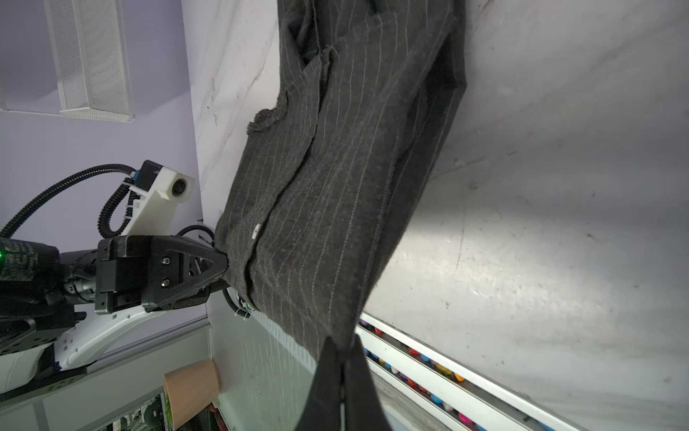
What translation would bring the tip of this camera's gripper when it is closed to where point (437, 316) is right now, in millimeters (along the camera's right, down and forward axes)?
(79, 32, 102)

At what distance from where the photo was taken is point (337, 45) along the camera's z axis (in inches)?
8.54

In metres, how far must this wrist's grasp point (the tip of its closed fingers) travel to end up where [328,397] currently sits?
0.031

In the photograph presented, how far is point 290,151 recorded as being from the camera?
260 mm

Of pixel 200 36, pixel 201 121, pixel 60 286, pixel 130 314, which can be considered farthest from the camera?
pixel 201 121

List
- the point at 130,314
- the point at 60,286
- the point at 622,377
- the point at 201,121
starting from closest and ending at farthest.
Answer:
the point at 622,377 < the point at 60,286 < the point at 130,314 < the point at 201,121

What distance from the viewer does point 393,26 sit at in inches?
6.84

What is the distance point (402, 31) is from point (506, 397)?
24.8 cm

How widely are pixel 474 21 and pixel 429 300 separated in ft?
0.619

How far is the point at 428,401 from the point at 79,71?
2.390 ft

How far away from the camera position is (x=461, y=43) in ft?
0.516

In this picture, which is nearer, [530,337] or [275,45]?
[530,337]

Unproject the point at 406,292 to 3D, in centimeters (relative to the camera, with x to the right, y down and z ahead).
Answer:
(5.8, 6.9, 21.5)

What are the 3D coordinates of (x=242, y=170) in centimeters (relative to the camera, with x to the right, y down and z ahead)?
(-13.3, -4.8, 32.5)

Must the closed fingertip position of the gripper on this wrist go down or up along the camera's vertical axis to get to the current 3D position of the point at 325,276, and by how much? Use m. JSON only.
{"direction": "up", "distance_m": 0.024}

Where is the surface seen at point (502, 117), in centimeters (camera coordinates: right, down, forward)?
(10.0, -5.3, 14.9)

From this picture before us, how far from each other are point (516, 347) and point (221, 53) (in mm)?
564

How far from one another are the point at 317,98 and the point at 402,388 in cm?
27.3

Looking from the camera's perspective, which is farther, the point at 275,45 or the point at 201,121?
the point at 201,121

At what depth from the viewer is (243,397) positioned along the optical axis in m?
0.588

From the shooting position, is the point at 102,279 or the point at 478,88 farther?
the point at 102,279

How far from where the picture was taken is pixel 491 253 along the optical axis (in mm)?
163

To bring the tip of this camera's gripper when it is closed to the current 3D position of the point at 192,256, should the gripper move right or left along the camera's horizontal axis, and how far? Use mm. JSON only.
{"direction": "left", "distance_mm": 163}

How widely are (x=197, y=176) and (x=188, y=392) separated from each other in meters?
0.556

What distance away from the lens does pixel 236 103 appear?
42.2cm

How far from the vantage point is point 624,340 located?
0.405 feet

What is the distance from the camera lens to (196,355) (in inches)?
29.52
